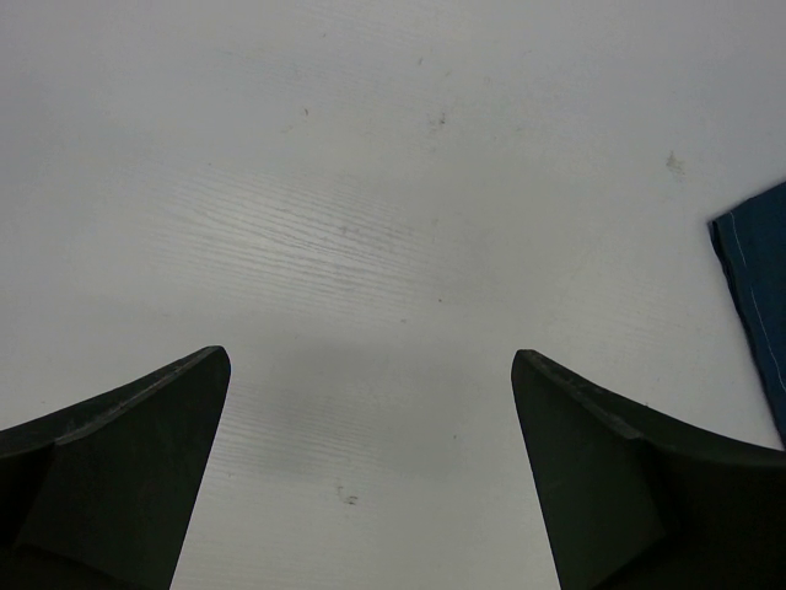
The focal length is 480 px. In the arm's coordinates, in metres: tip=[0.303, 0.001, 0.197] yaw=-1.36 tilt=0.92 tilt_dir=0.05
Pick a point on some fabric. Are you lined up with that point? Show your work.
Fabric: pixel (749, 234)
Spot straight below the gripper: (324, 334)
Gap right in the picture ≈ 0.338 m
Gap up in the picture ≈ 0.081 m
Picture right, in the arm's axes = (cos(yaw), sin(yaw)) = (cos(-1.36), sin(-1.36)) = (0.209, -0.978)
Picture up, in the arm's axes = (-sin(yaw), cos(yaw)) = (0.978, 0.209)
Move = gap right × picture right + gap up × picture up = 0.338 × (0.209, -0.978) + 0.081 × (0.978, 0.209) = (0.150, -0.314) m
Target = tip + move = (0.303, 0.001) + (0.150, -0.314) = (0.453, -0.313) m
Distance to move = √(0.150² + (-0.314)²) = 0.348 m
Lined up (within 0.02 m)? 0.348 ≥ 0.02, so no
